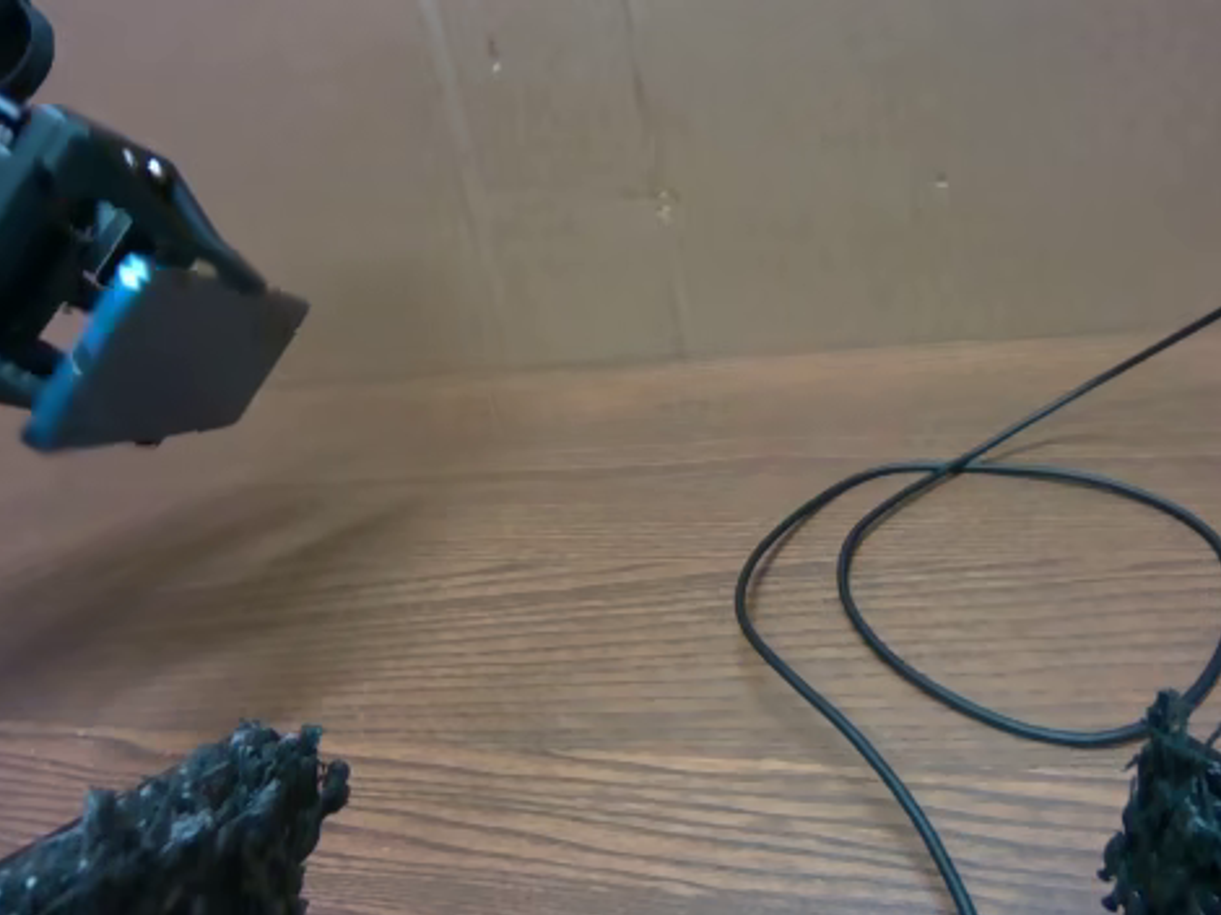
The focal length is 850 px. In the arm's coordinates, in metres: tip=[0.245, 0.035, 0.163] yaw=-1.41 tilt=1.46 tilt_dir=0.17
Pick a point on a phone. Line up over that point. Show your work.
Phone: pixel (154, 357)
Where the gripper would land: below the image
Error right in the image ≈ -0.221 m
Error up in the image ≈ 0.224 m
Image right, in the arm's axes = (cos(yaw), sin(yaw)) = (cos(-1.41), sin(-1.41)) = (0.160, -0.987)
Image up, in the arm's axes = (-sin(yaw), cos(yaw)) = (0.987, 0.160)
Move = error right * image right + error up * image up = -0.221 * (0.160, -0.987) + 0.224 * (0.987, 0.160) = (0.186, 0.254) m
New position = tip + move = (0.245, 0.035) + (0.186, 0.254) = (0.431, 0.289) m
Length of the move = sqrt(0.186^2 + 0.254^2) = 0.315 m
Already lined up (within 0.02 m)? 0.315 >= 0.02, so no
